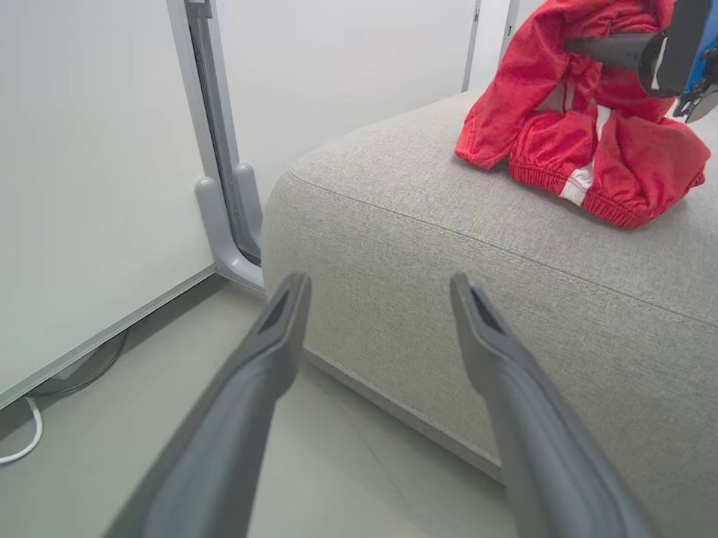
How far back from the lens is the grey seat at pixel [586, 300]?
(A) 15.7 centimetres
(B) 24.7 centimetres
(B) 24.7 centimetres
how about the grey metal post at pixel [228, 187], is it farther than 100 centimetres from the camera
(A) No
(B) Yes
(A) No
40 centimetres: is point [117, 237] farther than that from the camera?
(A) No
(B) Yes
(B) Yes
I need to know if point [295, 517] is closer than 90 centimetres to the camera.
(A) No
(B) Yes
(B) Yes
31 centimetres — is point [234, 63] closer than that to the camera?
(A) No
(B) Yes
(A) No
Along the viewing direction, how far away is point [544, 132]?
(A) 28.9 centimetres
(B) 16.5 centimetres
(A) 28.9 centimetres
